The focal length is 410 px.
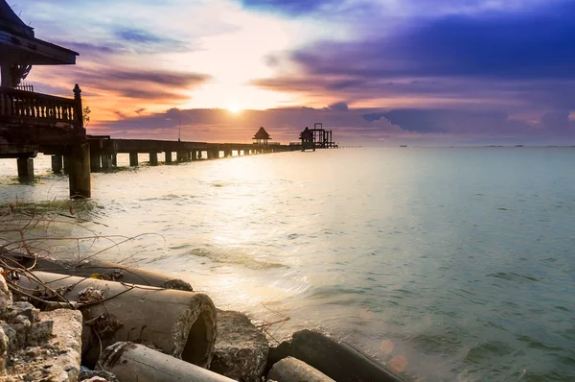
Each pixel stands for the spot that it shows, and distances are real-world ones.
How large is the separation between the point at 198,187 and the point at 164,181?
3550mm

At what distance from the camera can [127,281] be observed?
16.1 feet

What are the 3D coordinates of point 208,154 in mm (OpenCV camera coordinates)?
(-14489, -6762, 75312)

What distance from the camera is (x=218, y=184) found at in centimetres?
3075

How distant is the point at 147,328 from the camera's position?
3486 millimetres

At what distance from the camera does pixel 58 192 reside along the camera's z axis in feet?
67.9

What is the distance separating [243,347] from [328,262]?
6341 millimetres

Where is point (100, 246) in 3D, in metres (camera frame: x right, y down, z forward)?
(-4.52, 1.33, 9.92)

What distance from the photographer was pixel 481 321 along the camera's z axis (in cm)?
673

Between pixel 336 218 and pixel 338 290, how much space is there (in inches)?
382

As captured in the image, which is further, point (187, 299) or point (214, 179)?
point (214, 179)

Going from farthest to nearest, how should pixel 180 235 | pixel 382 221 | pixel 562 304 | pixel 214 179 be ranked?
pixel 214 179 → pixel 382 221 → pixel 180 235 → pixel 562 304

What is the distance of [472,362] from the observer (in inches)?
210

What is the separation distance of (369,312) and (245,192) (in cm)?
2052

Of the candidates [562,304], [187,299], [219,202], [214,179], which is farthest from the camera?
[214,179]

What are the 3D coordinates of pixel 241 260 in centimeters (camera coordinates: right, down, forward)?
(-108, 162, 959)

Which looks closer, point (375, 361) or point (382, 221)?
point (375, 361)

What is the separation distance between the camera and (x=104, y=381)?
8.12 ft

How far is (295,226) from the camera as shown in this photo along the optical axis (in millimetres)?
15117

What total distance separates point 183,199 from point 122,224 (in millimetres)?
7391

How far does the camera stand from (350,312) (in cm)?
682

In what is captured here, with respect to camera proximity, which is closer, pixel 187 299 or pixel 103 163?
pixel 187 299

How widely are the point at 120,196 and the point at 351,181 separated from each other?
24.1m
